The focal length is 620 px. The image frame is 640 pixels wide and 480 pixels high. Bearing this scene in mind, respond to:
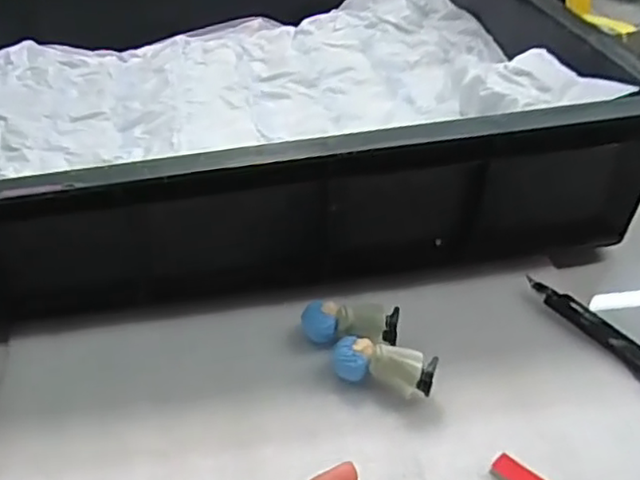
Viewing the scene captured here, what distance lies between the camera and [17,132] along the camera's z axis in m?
0.507

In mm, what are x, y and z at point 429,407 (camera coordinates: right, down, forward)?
(64, 105, 399)

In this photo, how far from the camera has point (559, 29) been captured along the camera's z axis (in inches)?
20.84

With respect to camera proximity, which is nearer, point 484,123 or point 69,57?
point 484,123

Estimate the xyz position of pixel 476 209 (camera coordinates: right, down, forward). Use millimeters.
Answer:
(103, -20, 458)

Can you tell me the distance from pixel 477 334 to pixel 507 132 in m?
0.132

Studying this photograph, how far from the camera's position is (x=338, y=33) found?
67.6cm

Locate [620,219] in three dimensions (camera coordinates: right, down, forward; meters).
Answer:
(0.208, -0.013, 0.493)

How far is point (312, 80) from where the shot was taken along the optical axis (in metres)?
0.587

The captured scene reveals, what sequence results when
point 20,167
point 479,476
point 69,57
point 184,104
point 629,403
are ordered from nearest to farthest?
point 479,476
point 629,403
point 20,167
point 184,104
point 69,57

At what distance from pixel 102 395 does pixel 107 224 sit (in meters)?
0.131

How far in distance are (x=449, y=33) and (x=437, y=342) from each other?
0.356 metres

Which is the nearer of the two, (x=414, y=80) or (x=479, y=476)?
(x=479, y=476)

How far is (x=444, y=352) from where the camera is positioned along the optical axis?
1.402 feet

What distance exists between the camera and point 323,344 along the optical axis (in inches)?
16.49

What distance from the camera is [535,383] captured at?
0.412 metres

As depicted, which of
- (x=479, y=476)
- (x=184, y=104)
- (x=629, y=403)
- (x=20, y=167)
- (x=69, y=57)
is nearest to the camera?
(x=479, y=476)

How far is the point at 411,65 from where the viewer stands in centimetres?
61.8

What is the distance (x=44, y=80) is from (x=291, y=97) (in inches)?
10.07

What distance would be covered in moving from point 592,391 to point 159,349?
0.274 metres

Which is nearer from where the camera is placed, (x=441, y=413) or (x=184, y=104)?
(x=441, y=413)

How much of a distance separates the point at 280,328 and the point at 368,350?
6.7 centimetres

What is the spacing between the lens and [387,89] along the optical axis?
57.7 cm
